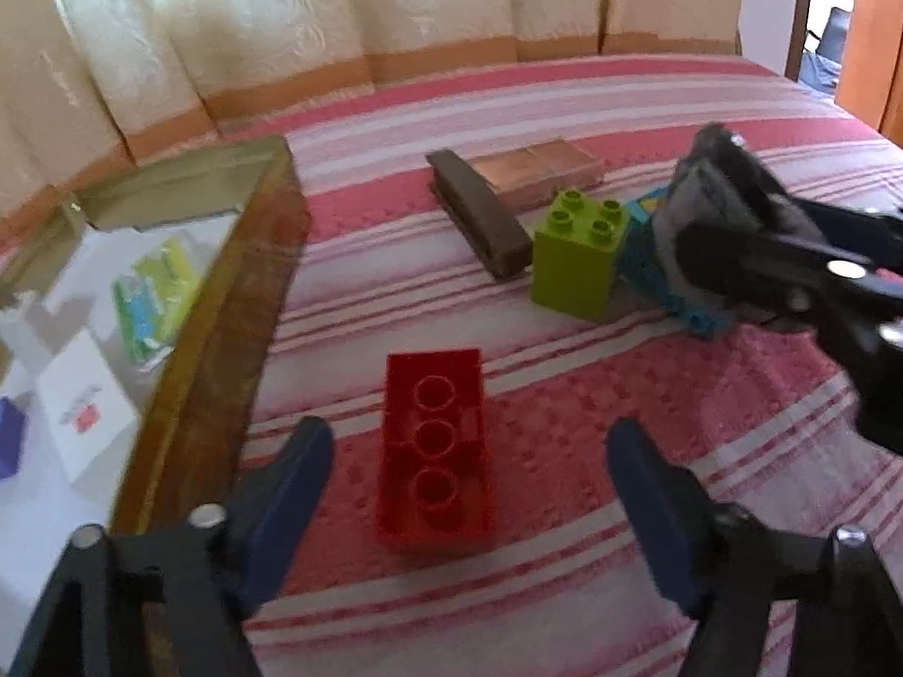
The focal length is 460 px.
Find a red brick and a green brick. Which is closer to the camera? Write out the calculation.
Red brick: pixel (438, 449), depth ≈ 13.1 cm
Green brick: pixel (579, 255), depth ≈ 16.2 cm
Compare the depths: 13.1 < 16.2
Closer to the camera: red brick
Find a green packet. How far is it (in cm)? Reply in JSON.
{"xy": [153, 296], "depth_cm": 16.4}
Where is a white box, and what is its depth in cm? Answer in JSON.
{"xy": [85, 415], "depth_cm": 12.2}
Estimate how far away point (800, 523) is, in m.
0.11
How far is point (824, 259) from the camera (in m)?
0.08
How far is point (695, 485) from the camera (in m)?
0.08
